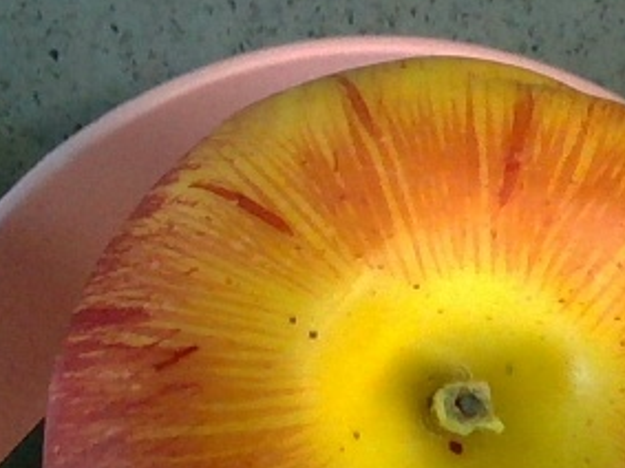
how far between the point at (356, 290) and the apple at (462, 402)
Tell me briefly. Approximately 1.2cm.
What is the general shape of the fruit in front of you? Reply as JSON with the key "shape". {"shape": "round"}
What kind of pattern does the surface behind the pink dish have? It is covered in small dark speckles.
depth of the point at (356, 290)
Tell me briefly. The point at (356, 290) sits about 6.8cm away.
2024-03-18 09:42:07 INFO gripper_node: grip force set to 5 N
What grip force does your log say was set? The log says the grip force was set to 5 N.
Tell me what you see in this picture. A red and yellow apple sits in a pink dish on a grey speckled surface, seen close up from above.
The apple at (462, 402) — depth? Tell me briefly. I'd estimate 6.8cm.
